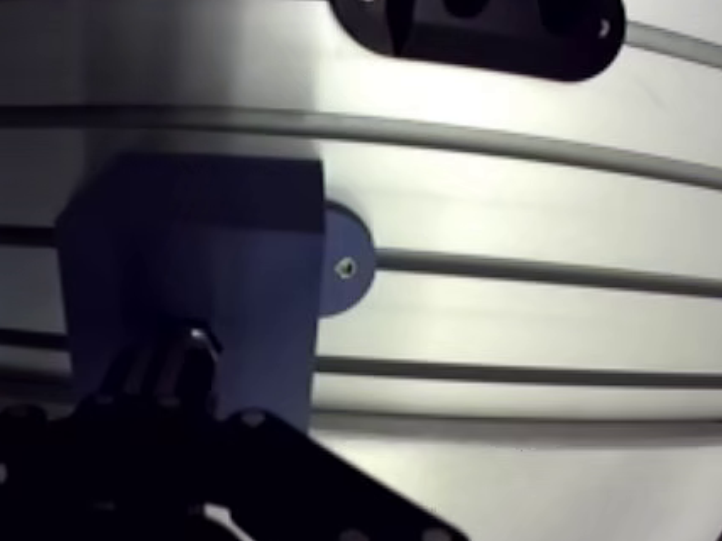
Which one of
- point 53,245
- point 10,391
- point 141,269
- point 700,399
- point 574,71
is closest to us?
point 141,269

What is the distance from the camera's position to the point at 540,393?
0.283 metres

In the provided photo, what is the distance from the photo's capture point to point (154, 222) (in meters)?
0.169

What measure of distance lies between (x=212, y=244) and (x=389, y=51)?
3.59 inches

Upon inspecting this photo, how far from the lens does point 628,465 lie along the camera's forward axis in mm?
292

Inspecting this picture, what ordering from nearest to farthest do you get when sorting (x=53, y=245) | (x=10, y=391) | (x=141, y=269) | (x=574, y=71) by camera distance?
(x=141, y=269)
(x=574, y=71)
(x=53, y=245)
(x=10, y=391)

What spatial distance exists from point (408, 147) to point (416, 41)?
0.137 ft

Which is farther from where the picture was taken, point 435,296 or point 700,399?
point 700,399

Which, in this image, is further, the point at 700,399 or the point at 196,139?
the point at 700,399

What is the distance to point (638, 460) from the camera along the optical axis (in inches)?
11.47

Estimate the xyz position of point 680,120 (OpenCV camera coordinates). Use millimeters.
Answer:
(128, -59, 231)

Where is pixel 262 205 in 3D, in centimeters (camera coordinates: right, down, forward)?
(-2.8, -1.9, 18.4)

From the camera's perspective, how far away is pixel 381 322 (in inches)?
10.30

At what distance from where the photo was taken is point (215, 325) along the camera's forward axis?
7.03 inches

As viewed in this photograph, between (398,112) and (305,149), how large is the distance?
3.6cm

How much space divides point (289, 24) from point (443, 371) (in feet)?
0.516

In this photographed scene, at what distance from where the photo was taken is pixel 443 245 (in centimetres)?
24.8

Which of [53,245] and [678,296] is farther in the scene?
[678,296]

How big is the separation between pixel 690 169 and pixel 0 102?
0.909 ft

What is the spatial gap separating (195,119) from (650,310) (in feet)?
0.675

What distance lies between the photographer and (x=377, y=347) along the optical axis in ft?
0.873

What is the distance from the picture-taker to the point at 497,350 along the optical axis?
0.271 metres

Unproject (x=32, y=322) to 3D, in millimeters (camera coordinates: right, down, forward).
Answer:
(-140, 22, 253)
